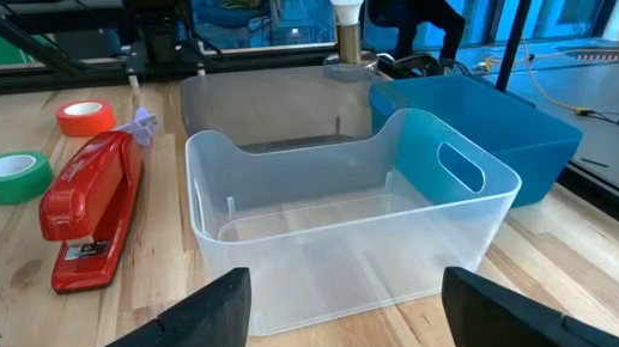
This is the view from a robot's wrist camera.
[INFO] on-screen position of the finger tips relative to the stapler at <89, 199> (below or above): Below
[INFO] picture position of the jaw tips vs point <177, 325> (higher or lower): Higher
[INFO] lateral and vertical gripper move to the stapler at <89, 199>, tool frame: 6.7 inches to the left and 1.1 inches down
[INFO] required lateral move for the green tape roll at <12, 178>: Left
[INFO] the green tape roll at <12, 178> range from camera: 13.6 inches
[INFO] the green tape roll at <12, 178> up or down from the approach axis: Down
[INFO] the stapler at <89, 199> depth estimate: 10.6 inches
